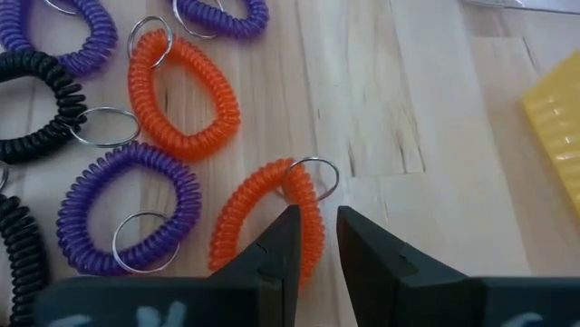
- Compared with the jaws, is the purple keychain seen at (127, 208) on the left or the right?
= left
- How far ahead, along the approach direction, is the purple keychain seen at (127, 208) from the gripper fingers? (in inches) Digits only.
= 0.4
